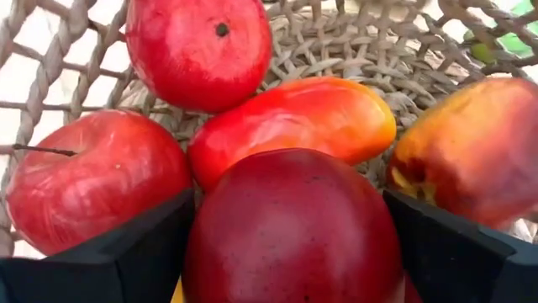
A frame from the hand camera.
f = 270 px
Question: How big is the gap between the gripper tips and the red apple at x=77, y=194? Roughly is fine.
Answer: 8 cm

